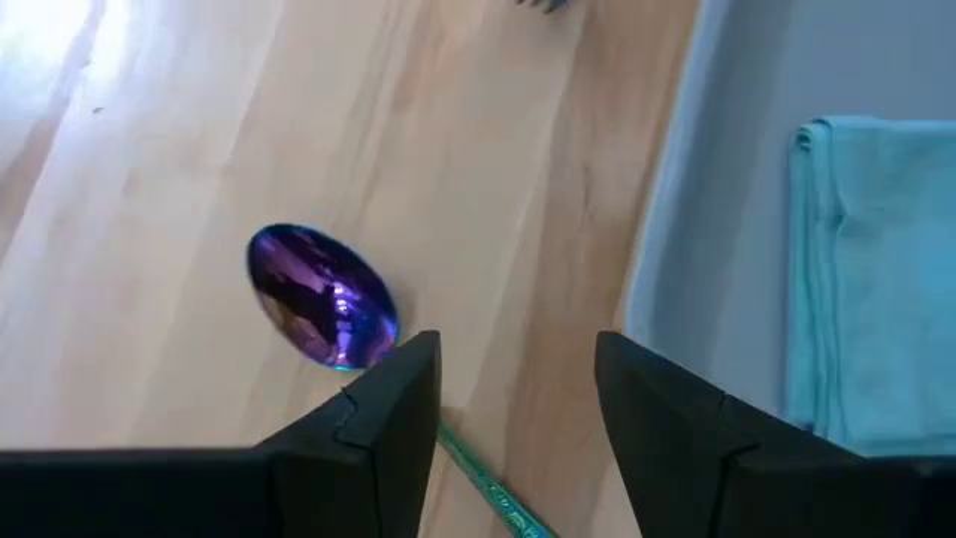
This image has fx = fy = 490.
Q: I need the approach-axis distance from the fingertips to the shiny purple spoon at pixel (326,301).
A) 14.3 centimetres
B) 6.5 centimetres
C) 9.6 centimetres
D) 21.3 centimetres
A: B
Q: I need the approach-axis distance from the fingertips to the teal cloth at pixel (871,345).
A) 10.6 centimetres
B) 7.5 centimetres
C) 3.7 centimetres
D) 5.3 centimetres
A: D
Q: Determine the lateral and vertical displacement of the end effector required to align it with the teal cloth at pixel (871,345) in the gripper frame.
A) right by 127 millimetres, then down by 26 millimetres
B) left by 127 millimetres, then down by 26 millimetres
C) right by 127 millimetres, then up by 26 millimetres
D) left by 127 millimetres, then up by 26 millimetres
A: A
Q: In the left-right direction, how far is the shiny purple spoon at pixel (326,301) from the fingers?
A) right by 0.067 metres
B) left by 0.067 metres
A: B
